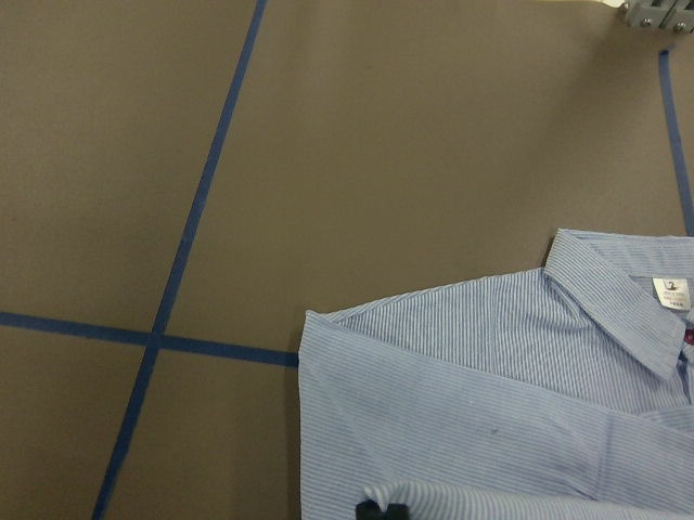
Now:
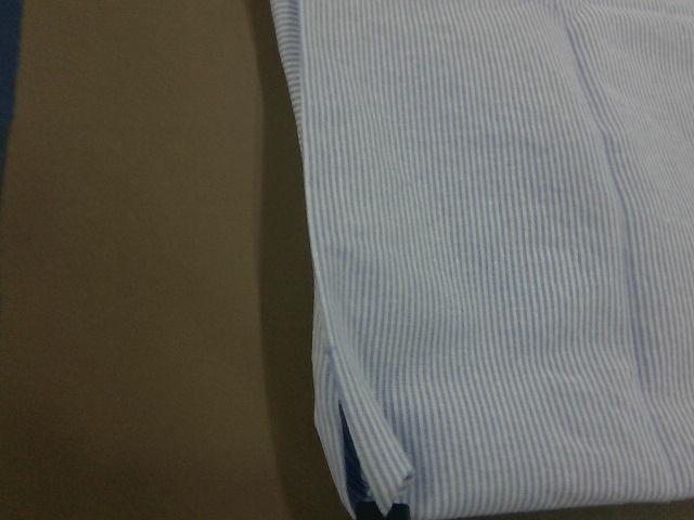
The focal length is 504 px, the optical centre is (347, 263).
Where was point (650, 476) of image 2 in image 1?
out of view
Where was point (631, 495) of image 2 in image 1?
out of view
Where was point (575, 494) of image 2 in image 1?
out of view
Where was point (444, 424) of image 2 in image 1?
out of view
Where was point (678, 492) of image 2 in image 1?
out of view
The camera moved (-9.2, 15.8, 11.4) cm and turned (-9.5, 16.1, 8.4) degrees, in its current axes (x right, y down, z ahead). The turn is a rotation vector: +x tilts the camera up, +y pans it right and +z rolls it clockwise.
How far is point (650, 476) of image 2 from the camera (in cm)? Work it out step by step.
Match in image 1: out of view, so can't triangulate
Depth ≈ 17.9 cm
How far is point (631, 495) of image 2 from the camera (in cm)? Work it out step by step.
Match in image 1: out of view, so can't triangulate
Depth ≈ 17.7 cm
